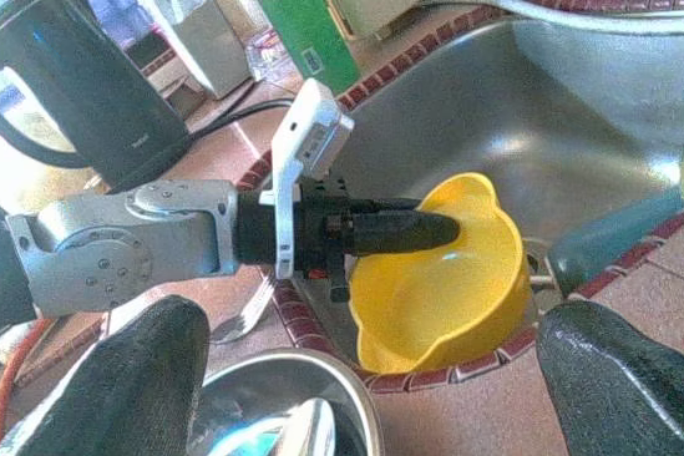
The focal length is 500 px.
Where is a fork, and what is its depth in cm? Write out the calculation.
Position in the image: (233, 329)
Edge pixels: (218, 344), (274, 288)
Apparent span = sqrt((274 - 218)^2 + (344 - 288)^2) = 79 px
Real span ≈ 5.0 cm
Depth = focal length * real span / apparent span = 500 * 5.0 / 79 = 31.6 cm
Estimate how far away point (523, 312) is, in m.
0.27
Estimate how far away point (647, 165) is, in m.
0.41
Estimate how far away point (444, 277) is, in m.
0.32
